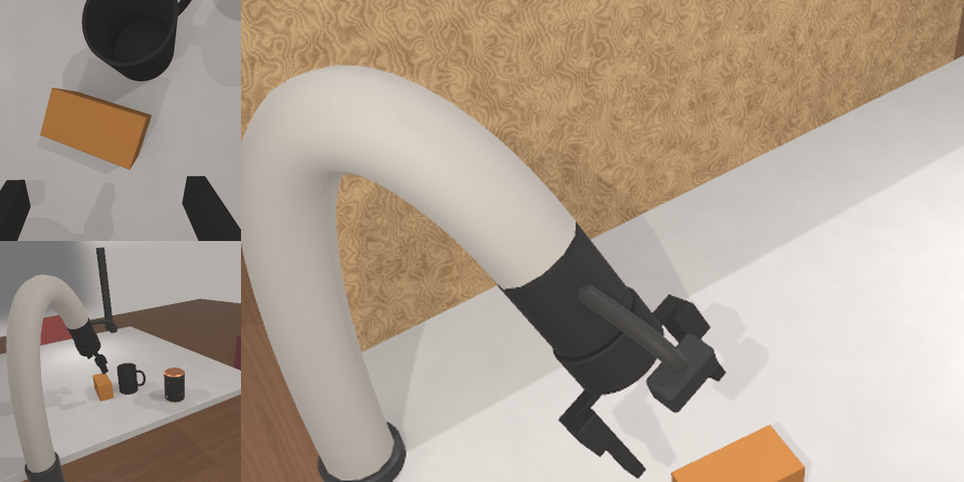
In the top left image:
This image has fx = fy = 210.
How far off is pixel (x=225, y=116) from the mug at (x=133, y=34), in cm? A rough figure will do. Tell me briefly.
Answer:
Straight-line distance, the mug at (x=133, y=34) to pixel (x=225, y=116): 15 centimetres.
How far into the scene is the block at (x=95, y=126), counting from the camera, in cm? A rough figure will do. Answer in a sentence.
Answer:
Measured from the camera, the block at (x=95, y=126) is 22 centimetres away.
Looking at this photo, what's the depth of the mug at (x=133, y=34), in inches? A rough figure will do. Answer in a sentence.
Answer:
The z-distance from the camera to the mug at (x=133, y=34) is 11 inches.
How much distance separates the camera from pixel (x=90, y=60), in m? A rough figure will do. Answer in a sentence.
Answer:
The camera is separated from pixel (x=90, y=60) by 0.29 metres.
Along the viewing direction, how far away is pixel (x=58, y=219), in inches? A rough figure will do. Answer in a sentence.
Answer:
The depth of pixel (x=58, y=219) is 12 inches.
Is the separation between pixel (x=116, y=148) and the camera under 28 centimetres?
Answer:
yes
